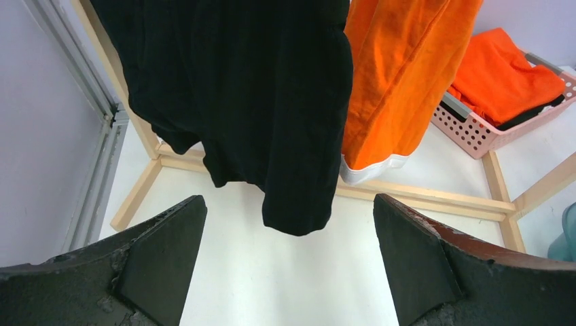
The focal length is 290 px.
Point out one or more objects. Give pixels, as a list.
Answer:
- black underwear (257, 102)

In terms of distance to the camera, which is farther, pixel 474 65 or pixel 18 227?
pixel 474 65

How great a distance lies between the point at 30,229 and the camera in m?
0.409

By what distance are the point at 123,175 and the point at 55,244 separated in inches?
5.60

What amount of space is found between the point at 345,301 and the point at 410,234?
334 millimetres

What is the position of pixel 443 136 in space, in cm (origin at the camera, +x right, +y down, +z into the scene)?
(30.7, -5.6, 59.5)

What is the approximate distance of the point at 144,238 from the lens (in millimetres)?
89

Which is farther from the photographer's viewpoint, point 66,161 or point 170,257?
point 66,161

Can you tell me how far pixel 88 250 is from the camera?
0.081m

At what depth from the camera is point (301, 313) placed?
1.256 ft

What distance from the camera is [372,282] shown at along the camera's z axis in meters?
0.410

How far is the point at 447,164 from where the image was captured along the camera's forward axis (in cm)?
54.9

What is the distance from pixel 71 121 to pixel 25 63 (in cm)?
12.0

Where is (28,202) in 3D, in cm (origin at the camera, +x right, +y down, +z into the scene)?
(-37.3, 5.5, 41.0)

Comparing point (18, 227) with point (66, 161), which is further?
point (66, 161)

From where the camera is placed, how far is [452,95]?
0.556 m

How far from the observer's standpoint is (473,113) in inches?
20.60

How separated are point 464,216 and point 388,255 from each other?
0.431 m
